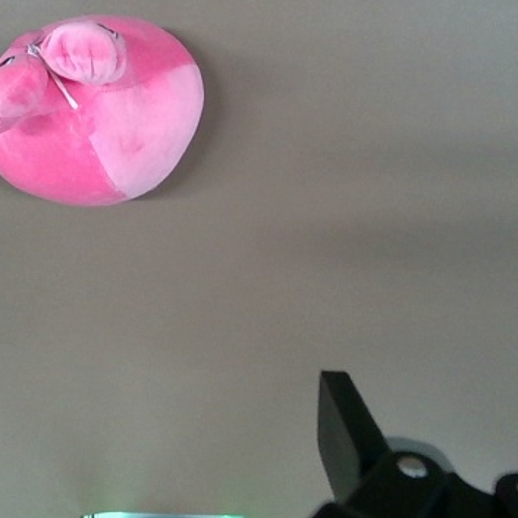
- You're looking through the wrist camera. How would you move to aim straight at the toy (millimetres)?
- The move is 57mm to the left and 79mm up.
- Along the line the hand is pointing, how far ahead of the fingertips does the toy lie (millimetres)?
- Something like 249mm.
